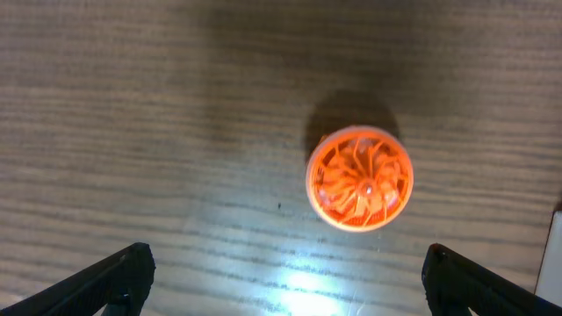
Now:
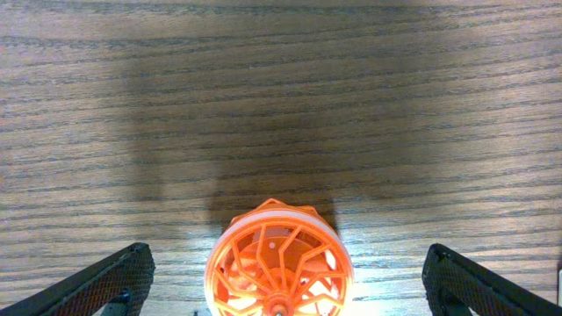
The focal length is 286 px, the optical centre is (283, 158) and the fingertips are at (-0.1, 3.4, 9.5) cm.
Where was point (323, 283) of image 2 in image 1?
[392, 184]
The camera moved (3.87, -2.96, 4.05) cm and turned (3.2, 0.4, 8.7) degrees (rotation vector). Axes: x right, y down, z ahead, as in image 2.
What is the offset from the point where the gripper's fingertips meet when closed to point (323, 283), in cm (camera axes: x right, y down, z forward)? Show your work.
Match in image 1: (392, 184)
Lens distortion: small
Without the rotation = (392, 184) rotated by (-3.2, -0.4, -8.7) degrees = (394, 183)
Parallax in y = 183 − 283 = -100 px
Pixels from centre = 183 − 158 = 25 px
Depth = (focal length × move down − pixels from centre × move ahead) ÷ parallax = (286 × (-2.96) − 25 × 4.05) ÷ (-100) = (-846.56 − 101.25) ÷ (-100) = -947.81 ÷ (-100) = 9.5 cm
Right of the camera = (x − centre x) × depth ÷ focal length = (323 − 283) × 9.5 ÷ 286 = 1.3 cm
Down from the camera = (y − centre y) × depth ÷ focal length = (283 − 158) × 9.5 ÷ 286 = 4.2 cm
Offset = (right, down, depth) − fingertips = (1.3, 4.2, 9.5) − (-0.1, 3.4, 9.5) = (1.4, 0.8, 0.0) cm
Between the fingers? yes
